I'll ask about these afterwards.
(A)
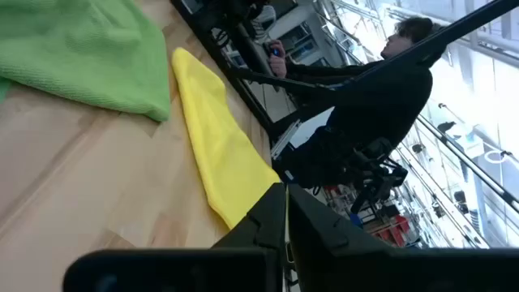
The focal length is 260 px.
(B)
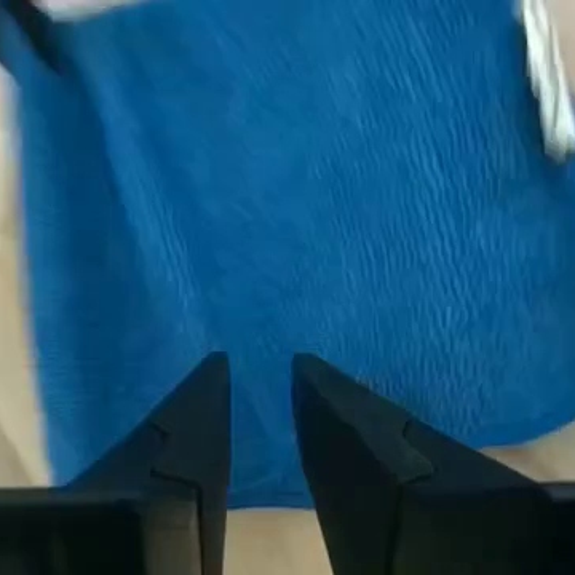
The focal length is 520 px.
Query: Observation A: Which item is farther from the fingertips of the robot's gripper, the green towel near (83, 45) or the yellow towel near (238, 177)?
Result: the yellow towel
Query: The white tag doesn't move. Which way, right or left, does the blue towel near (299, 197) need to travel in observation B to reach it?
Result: right
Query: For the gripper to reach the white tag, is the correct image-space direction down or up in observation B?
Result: up
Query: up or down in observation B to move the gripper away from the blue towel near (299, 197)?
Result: down
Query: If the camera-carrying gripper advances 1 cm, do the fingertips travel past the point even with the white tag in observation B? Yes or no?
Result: no
